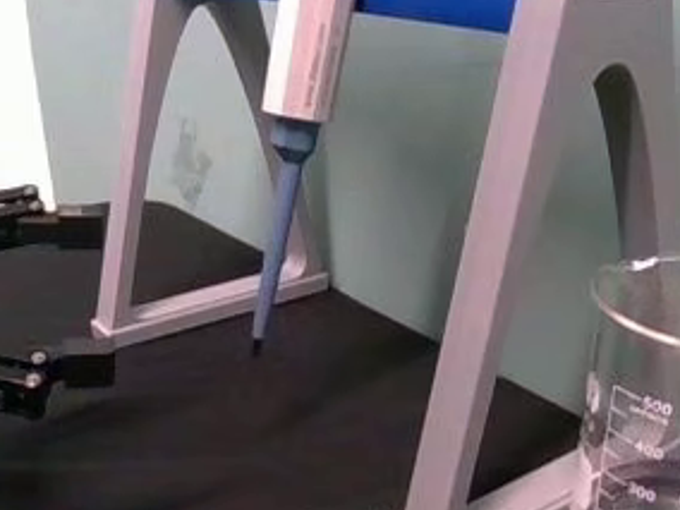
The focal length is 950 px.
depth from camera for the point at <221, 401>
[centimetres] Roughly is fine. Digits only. 50
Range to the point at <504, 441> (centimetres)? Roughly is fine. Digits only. 47
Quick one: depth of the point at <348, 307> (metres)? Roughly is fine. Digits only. 0.63
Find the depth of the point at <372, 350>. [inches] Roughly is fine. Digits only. 22
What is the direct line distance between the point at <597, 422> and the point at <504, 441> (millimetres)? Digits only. 128
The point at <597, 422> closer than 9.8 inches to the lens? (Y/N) N
